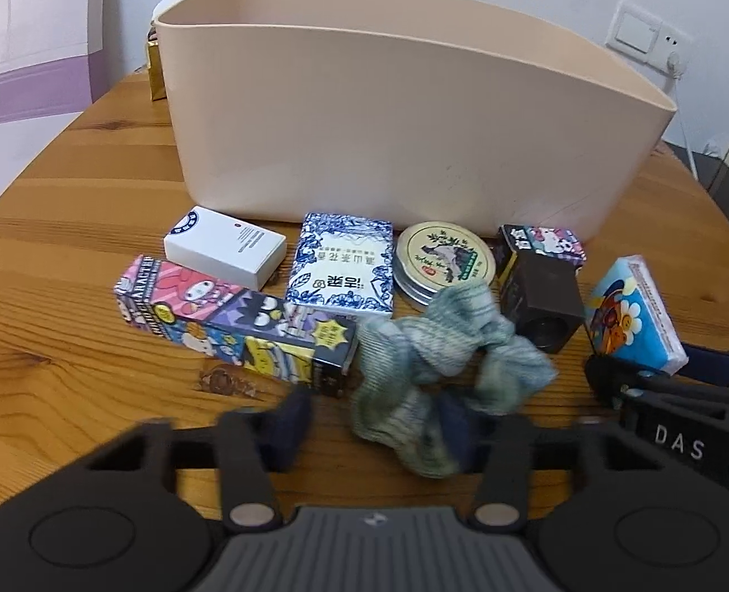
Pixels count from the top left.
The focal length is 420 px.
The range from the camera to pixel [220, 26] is 13 cm.
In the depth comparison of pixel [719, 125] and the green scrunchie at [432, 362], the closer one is the green scrunchie at [432, 362].
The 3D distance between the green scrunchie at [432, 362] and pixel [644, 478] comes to 9 cm.
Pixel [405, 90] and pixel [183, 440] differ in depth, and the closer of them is pixel [183, 440].
